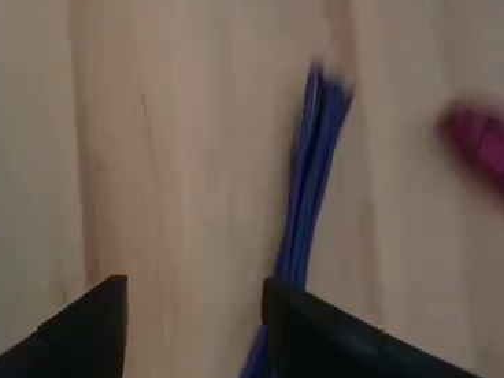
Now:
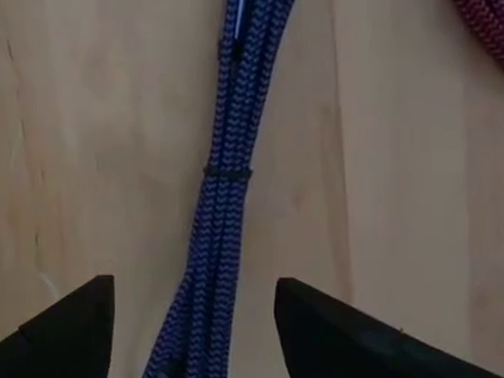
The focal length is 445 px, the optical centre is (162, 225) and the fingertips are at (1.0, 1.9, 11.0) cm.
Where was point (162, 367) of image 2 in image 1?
out of view
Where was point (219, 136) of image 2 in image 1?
[293, 215]
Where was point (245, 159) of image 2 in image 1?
[310, 231]
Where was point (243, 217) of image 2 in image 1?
[311, 276]
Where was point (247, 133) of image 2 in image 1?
[312, 213]
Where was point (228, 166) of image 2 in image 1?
[299, 235]
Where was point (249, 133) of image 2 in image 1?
[313, 214]
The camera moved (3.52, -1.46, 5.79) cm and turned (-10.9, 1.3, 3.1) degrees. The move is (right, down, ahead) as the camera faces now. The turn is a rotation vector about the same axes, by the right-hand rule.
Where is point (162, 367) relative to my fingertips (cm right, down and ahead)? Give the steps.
In image 1: out of view, so can't triangulate
Depth ≈ 14.6 cm
Right of the camera = (x - centre x) × depth / focal length = (162 - 162) × 14.6 / 445 = 0.0 cm
Down from the camera = (y - centre y) × depth / focal length = (367 - 225) × 14.6 / 445 = 4.7 cm
Offset = (right, down, depth) - fingertips = (0.0, 4.7, 14.6) - (1.0, 1.9, 11.0) = (-1.0, 2.8, 3.6) cm
Would the fingertips close on that exact spot? no
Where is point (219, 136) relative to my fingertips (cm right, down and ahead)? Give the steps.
In image 1: (293, 215)
Lens distortion: small
Corrected for the turn = (293, 215) rotated by (10.9, -1.3, -3.1) degrees = (282, 122)
Shift in x = 282 - 219 = 63 px
Pixels from centre = 282 - 162 = 120 px
Depth = (focal length × move right - pixels from centre × move ahead) / shift = (445 × 3.52 - 120 × 5.79) / 63 = (1566.4 - 694.8) / 63 = 871.6 / 63 = 13.8 cm
Right of the camera = (x - centre x) × depth / focal length = (219 - 162) × 13.8 / 445 = 1.8 cm
Down from the camera = (y - centre y) × depth / focal length = (136 - 225) × 13.8 / 445 = -2.8 cm
Offset = (right, down, depth) - fingertips = (1.8, -2.8, 13.8) - (1.0, 1.9, 11.0) = (0.8, -4.7, 2.8) cm
Would the fingertips close on that exact spot? no
